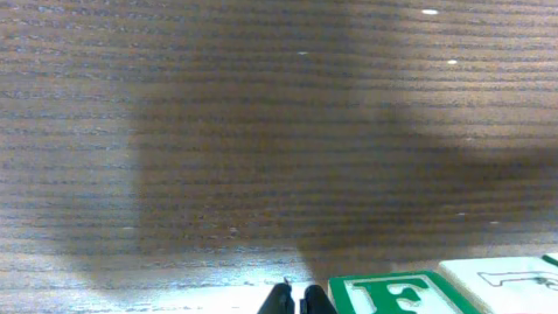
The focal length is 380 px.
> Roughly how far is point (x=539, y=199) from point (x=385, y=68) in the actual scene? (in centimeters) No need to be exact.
Taking depth into account, point (x=539, y=199) and point (x=385, y=68) are 7 cm apart.
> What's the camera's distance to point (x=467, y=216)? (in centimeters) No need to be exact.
Point (x=467, y=216) has a depth from the camera of 13 cm.
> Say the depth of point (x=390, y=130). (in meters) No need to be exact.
In camera coordinates, point (x=390, y=130) has a depth of 0.12 m.
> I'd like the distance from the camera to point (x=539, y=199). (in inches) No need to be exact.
Along the camera's viewing axis, point (x=539, y=199) is 5 in out.
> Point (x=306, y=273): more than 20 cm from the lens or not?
no
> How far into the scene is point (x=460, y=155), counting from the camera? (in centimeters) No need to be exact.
From the viewpoint of this photo, point (x=460, y=155) is 12 cm away.
